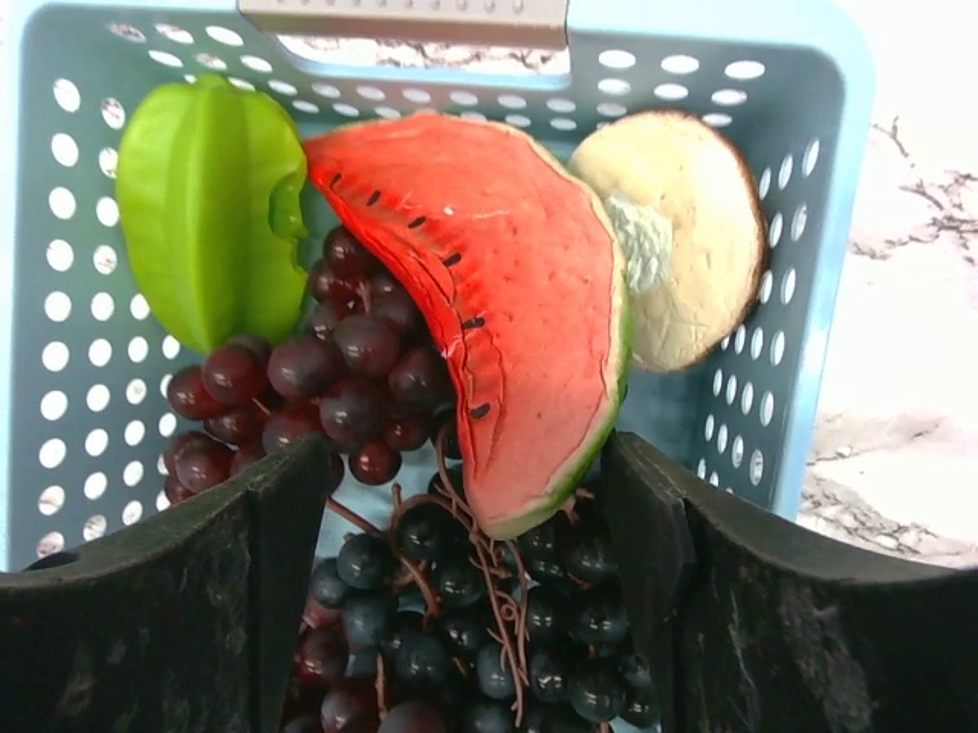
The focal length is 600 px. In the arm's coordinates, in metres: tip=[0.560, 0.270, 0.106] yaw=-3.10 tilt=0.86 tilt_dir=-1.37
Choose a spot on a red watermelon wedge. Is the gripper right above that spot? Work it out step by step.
Red watermelon wedge: at (505, 251)
Spot straight below the gripper: (464, 443)
Offset right in the image ≈ 0.009 m
Offset up in the image ≈ 0.050 m
Image right, in the arm's axes = (cos(yaw), sin(yaw)) = (cos(-3.10), sin(-3.10)) = (-0.999, -0.042)
Image up, in the arm's axes = (-sin(yaw), cos(yaw)) = (0.042, -0.999)
Move = offset right · image right + offset up · image up = 0.009 · (-0.999, -0.042) + 0.050 · (0.042, -0.999) = (-0.007, -0.050) m
New position = tip + move = (0.560, 0.270) + (-0.007, -0.050) = (0.553, 0.220) m
Length of the move = √((-0.007)² + (-0.050)²) = 0.050 m
Lined up (within 0.02 m)? 0.050 ≥ 0.02, so no
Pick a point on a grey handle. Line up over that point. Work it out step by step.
Grey handle: at (524, 23)
Spot straight below the gripper: (464, 443)
Offset right in the image ≈ 0.017 m
Offset up in the image ≈ 0.095 m
Image right, in the arm's axes = (cos(yaw), sin(yaw)) = (cos(-3.10), sin(-3.10)) = (-0.999, -0.042)
Image up, in the arm's axes = (-sin(yaw), cos(yaw)) = (0.042, -0.999)
Move = offset right · image right + offset up · image up = 0.017 · (-0.999, -0.042) + 0.095 · (0.042, -0.999) = (-0.013, -0.096) m
New position = tip + move = (0.560, 0.270) + (-0.013, -0.096) = (0.547, 0.174) m
Length of the move = √((-0.013)² + (-0.096)²) = 0.097 m
Lined up before moving (within 0.02 m)? 0.097 ≥ 0.02, so no
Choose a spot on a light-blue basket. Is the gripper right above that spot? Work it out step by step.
Light-blue basket: at (86, 358)
Spot straight below the gripper: (464, 443)
Offset right in the image ≈ -0.123 m
Offset up in the image ≈ 0.021 m
Image right, in the arm's axes = (cos(yaw), sin(yaw)) = (cos(-3.10), sin(-3.10)) = (-0.999, -0.042)
Image up, in the arm's axes = (-sin(yaw), cos(yaw)) = (0.042, -0.999)
Move = offset right · image right + offset up · image up = -0.123 · (-0.999, -0.042) + 0.021 · (0.042, -0.999) = (0.124, -0.016) m
New position = tip + move = (0.560, 0.270) + (0.124, -0.016) = (0.684, 0.254) m
Length of the move = √(0.124² + (-0.016)²) = 0.125 m
Lined up (within 0.02 m)? 0.125 ≥ 0.02, so no
